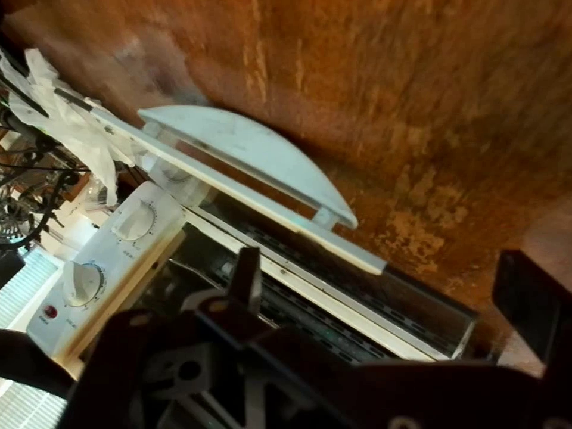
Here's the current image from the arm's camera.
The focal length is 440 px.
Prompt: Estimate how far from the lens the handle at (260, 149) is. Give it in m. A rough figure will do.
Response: 0.21 metres

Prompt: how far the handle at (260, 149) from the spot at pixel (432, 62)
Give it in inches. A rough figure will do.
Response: 4 inches

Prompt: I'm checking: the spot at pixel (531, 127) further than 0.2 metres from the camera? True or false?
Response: false

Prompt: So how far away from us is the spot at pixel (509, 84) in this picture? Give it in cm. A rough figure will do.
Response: 11 centimetres

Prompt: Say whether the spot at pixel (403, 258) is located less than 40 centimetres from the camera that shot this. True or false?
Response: true

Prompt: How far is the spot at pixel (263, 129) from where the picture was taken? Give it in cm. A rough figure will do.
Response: 20 centimetres

